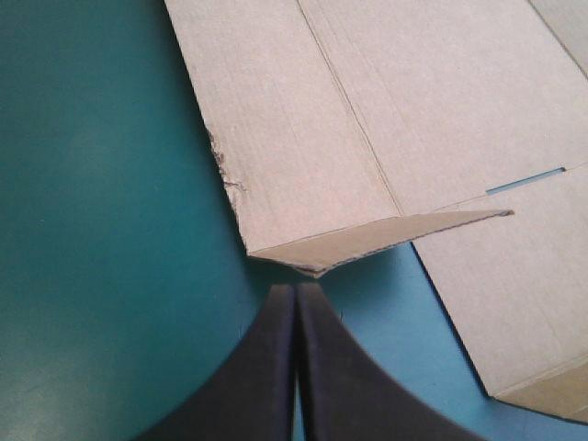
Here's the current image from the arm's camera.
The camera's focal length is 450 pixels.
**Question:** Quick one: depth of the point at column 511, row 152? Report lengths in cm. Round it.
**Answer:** The depth is 27 centimeters.

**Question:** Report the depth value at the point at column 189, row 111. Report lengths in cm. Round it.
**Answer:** Roughly 27 centimeters from the viewpoint.

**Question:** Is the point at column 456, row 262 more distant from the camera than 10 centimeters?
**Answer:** Yes

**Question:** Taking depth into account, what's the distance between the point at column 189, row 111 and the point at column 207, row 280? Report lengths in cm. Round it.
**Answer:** roughly 10 centimeters

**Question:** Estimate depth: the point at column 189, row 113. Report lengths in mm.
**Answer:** 273 millimeters, roughly.

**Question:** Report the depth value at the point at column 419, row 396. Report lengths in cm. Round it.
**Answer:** I'd estimate 22 centimeters.

